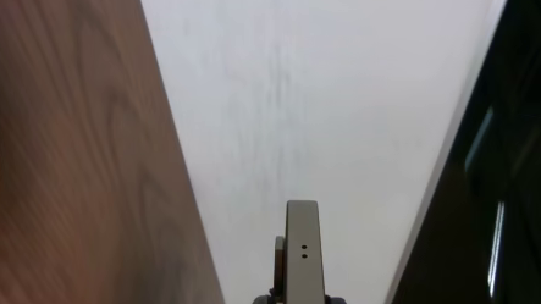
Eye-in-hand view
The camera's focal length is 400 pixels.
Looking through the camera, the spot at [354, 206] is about 60.6 centimeters away.
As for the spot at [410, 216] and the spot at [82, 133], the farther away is the spot at [410, 216].
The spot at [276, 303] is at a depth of 8.6 centimeters.
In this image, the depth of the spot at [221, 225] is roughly 70.1 centimeters.
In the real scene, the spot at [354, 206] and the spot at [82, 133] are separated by 39.4 centimeters, point to point.
